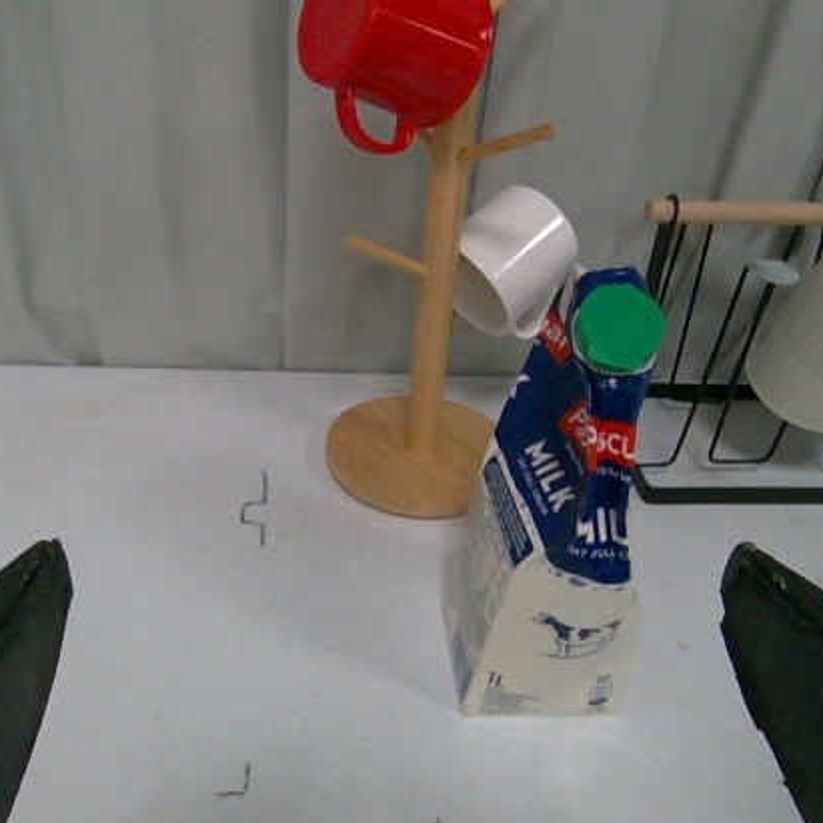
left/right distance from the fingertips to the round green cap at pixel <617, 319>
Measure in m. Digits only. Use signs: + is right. +0.101
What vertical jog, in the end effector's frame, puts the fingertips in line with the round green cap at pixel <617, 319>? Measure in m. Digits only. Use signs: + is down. +0.053
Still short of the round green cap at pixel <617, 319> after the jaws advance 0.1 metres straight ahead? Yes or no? yes
